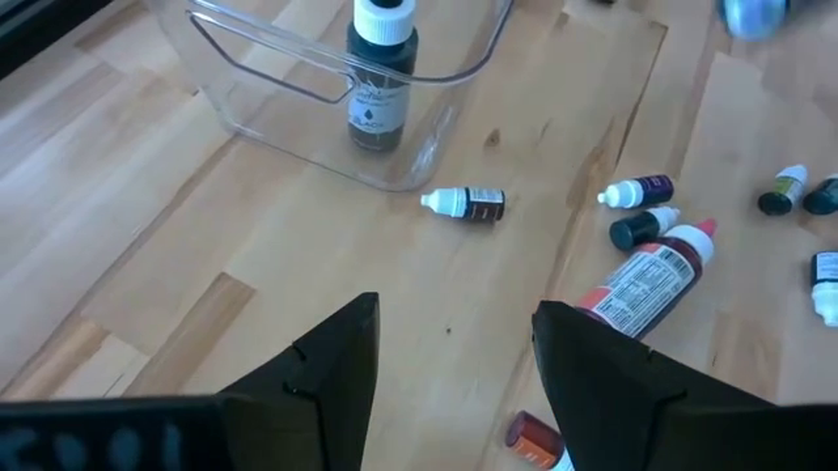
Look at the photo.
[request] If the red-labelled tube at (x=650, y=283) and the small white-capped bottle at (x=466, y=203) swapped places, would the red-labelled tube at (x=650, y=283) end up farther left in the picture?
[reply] yes
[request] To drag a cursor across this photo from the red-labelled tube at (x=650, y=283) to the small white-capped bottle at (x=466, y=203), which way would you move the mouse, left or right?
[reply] left
